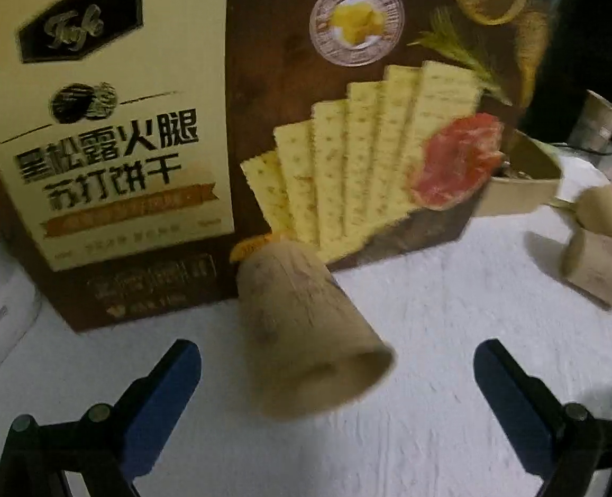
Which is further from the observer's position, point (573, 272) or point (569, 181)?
point (569, 181)

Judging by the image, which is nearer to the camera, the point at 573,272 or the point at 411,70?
the point at 411,70

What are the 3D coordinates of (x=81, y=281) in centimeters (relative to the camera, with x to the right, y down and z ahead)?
(-13.2, 1.9, 15.7)

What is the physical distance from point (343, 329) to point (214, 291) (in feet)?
0.34

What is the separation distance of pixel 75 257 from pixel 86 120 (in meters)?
0.08

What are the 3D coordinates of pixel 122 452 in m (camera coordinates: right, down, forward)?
(-0.046, 0.049, 0.059)

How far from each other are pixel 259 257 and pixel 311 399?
87mm

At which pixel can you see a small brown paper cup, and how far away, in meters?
(306, 329), 0.137 meters

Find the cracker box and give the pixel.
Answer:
(139, 110)

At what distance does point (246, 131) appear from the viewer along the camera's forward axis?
13.2 cm

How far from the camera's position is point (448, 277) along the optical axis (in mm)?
248

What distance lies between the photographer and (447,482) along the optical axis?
0.14m

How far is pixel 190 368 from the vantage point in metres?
0.10

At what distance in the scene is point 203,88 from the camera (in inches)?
4.33

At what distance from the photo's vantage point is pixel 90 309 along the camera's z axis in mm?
175

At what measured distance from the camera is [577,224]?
316mm

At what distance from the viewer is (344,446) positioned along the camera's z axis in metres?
0.16

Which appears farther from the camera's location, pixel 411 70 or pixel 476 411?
pixel 476 411

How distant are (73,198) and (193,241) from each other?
7.0cm
